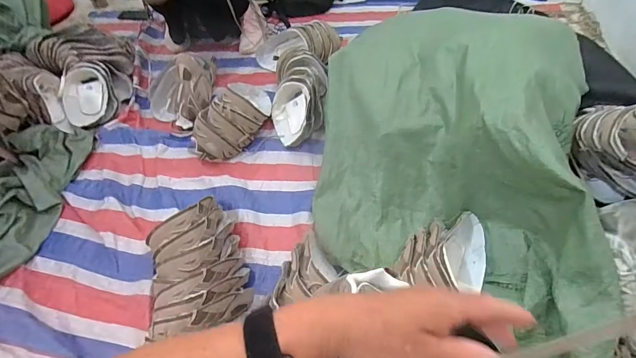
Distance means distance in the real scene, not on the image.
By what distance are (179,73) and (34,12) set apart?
84.1cm

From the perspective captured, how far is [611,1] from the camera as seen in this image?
4.460ft

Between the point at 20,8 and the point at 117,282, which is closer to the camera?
the point at 117,282

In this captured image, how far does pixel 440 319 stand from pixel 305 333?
94 millimetres

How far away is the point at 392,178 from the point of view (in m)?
0.94

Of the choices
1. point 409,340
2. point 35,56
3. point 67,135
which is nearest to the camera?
point 409,340

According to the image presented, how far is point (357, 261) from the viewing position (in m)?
0.88

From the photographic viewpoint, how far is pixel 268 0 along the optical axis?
1.79 meters

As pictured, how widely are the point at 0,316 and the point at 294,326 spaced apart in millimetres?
1078

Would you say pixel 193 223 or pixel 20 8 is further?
pixel 20 8

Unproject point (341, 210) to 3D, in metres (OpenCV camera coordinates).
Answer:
(0.062, 0.086, 0.961)

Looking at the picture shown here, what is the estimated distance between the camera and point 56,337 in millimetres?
857

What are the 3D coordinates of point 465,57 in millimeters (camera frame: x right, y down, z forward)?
(369, -303, 888)

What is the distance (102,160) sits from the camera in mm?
1201

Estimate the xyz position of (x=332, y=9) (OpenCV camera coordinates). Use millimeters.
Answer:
(72, -821, 1723)

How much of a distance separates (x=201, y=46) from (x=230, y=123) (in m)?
0.63

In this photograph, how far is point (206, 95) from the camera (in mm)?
1220

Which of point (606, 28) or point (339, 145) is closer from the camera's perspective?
point (339, 145)

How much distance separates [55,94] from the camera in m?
1.28

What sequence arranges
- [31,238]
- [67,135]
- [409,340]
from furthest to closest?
[67,135]
[31,238]
[409,340]

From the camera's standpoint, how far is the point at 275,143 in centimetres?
117.8

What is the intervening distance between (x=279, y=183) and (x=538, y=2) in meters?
1.52

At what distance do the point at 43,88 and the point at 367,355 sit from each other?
151.1 cm
